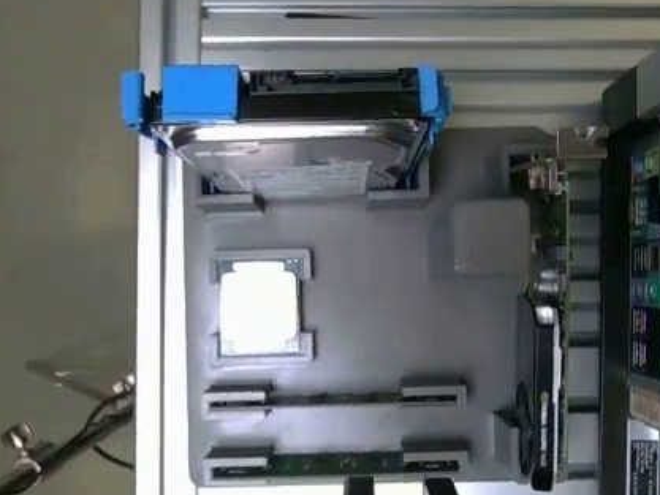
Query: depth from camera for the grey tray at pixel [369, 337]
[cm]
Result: 36.3 cm
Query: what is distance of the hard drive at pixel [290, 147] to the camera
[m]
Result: 0.240 m
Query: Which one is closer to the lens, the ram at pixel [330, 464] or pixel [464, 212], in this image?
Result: pixel [464, 212]
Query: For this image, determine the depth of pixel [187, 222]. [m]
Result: 0.371 m
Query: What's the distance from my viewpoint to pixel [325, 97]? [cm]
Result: 22.2 cm
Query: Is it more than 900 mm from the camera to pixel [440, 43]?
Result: no
